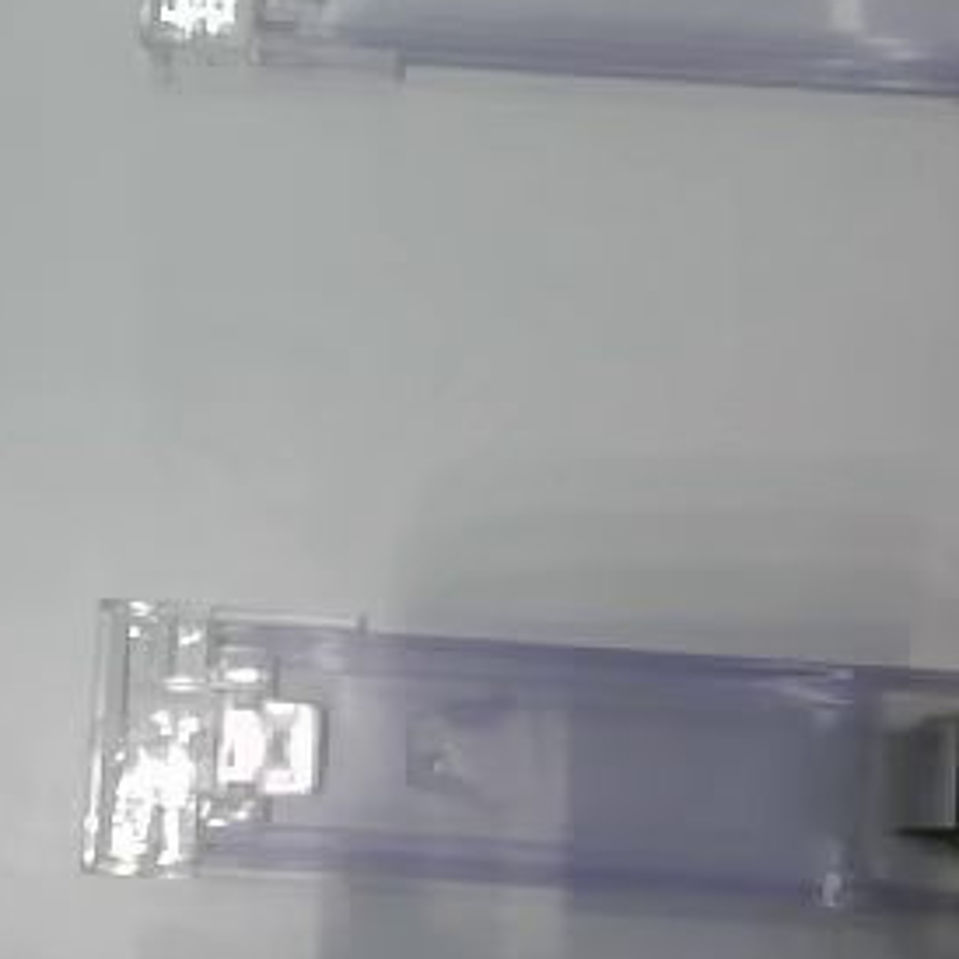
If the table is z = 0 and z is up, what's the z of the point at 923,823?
2.8 cm
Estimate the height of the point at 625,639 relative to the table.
0.0 cm
